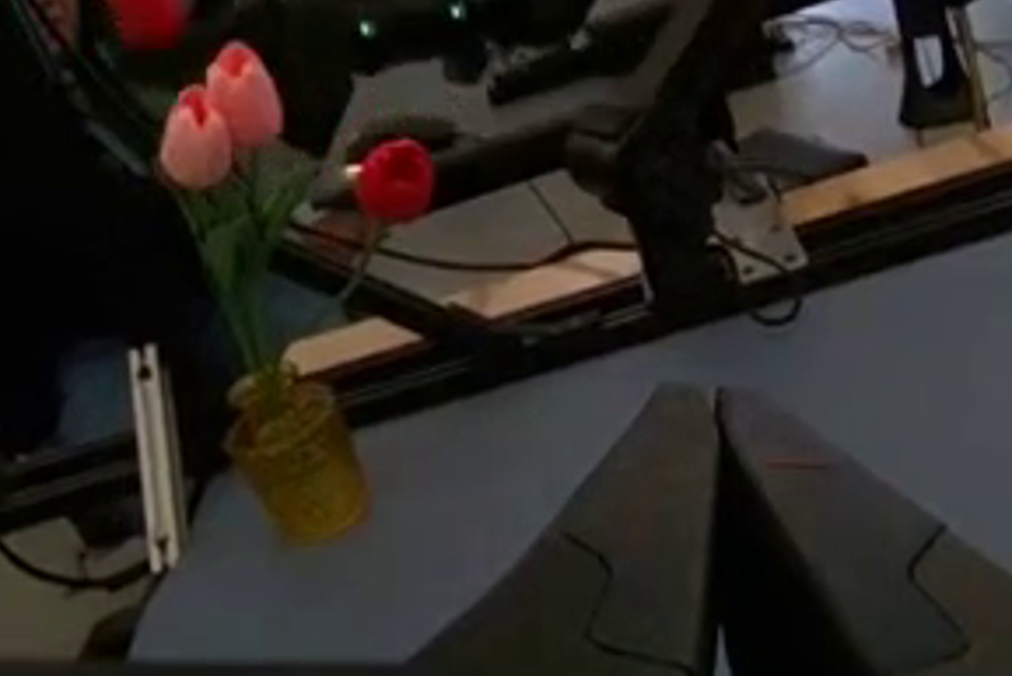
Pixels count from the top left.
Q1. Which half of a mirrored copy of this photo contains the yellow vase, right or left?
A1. right

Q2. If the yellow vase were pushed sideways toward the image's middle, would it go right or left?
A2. right

